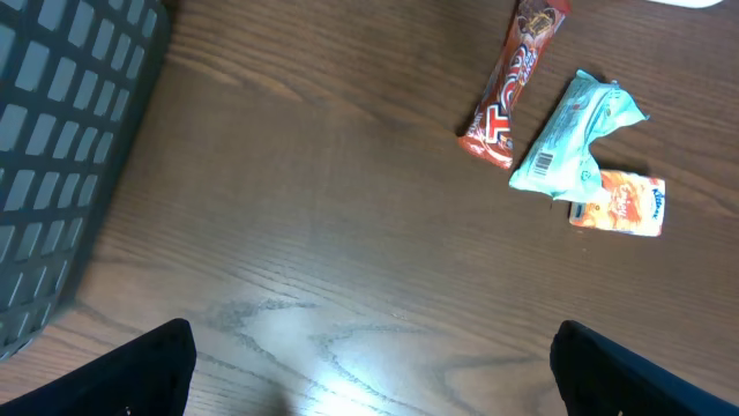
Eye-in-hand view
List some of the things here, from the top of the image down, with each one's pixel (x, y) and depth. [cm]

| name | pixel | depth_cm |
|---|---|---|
| red snack wrapper | [535, 22] | 34.0 |
| gray plastic basket | [77, 77] | 24.1 |
| teal plastic wrapper | [560, 164] | 32.7 |
| orange and white packet | [633, 203] | 33.9 |

